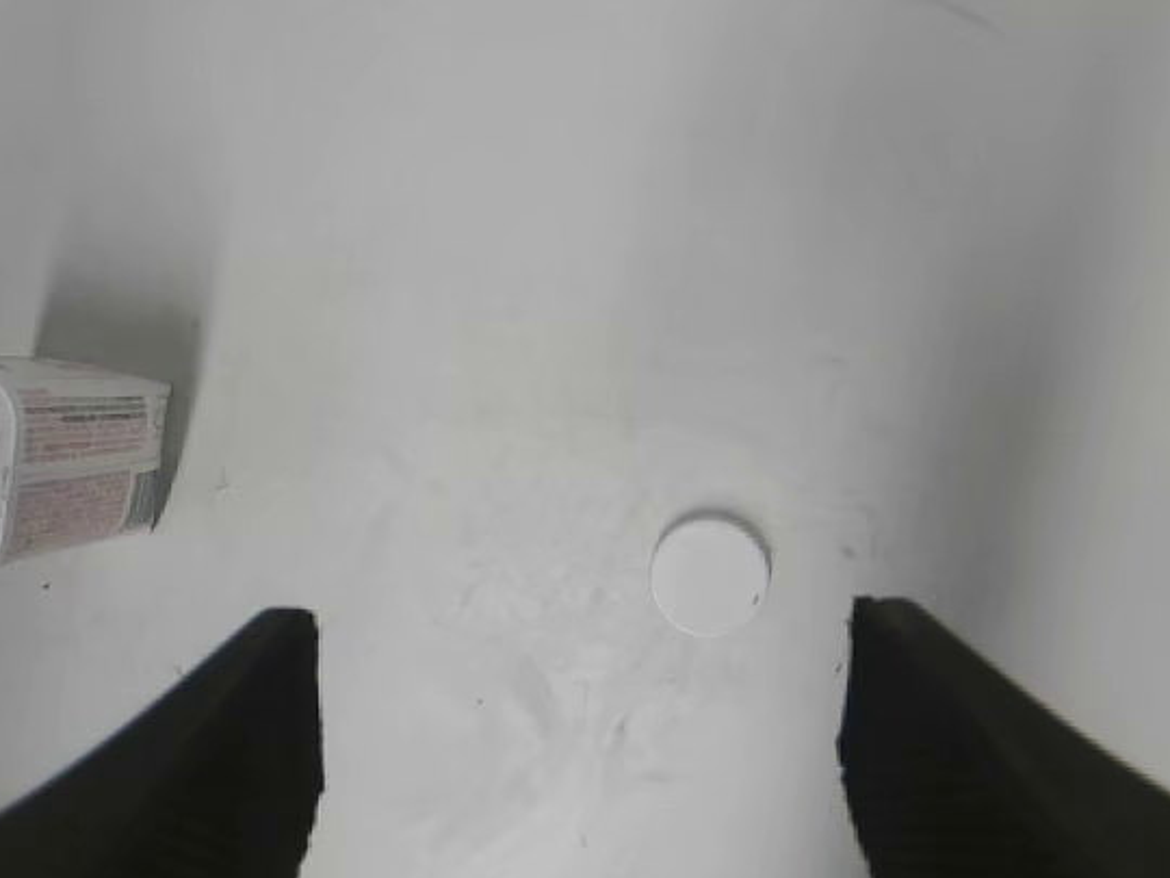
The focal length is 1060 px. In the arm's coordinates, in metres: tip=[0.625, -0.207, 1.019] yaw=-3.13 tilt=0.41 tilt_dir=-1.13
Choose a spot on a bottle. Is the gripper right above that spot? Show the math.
Bottle: pixel (22, 456)
Spot straight below the gripper: (696, 499)
Error right in the picture: about -0.176 m
Error up in the picture: about 0.018 m
Picture right, in the arm's axes = (cos(yaw), sin(yaw)) = (cos(-3.13), sin(-3.13)) = (-1.000, -0.012)
Picture up, in the arm's axes = (-sin(yaw), cos(yaw)) = (0.012, -1.000)
Move = error right * picture right + error up * picture up = -0.176 * (-1.000, -0.012) + 0.018 * (0.012, -1.000) = (0.176, -0.016) m
Goal = tip + move = (0.625, -0.207) + (0.176, -0.016) = (0.801, -0.223) m
Length of the move = sqrt(0.176^2 + (-0.016)^2) = 0.177 m
Lined up (within 0.02 m)? 0.177 >= 0.02, so no
